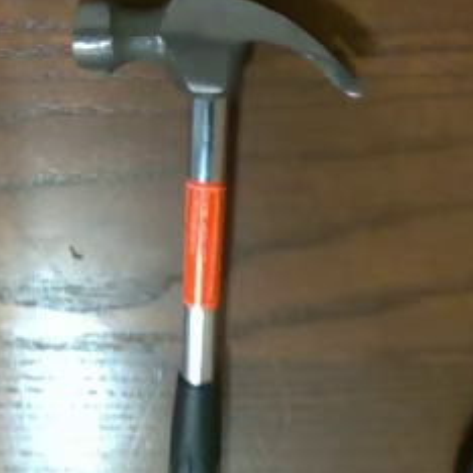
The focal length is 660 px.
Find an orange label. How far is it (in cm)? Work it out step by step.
Pixel: (207, 195)
Edge pixels: (201, 306), (206, 184)
Span in the image = √((206 − 201)² + (306 − 184)²) = 122 px
True span ≈ 3.3 cm
Distance from the camera = focal length × true span ÷ span in the image = 660 × 3.3 ÷ 122 = 17.9 cm
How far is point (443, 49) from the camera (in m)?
0.161
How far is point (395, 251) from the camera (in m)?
0.183
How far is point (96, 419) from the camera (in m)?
0.206
